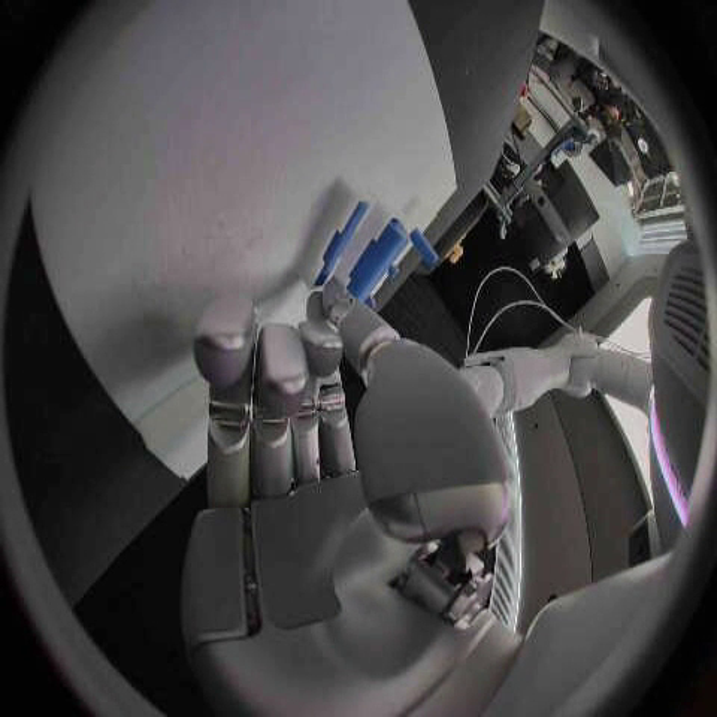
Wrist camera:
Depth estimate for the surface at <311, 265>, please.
approximately 127 millimeters
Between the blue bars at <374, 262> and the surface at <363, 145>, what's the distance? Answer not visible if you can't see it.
approximately 66 millimeters
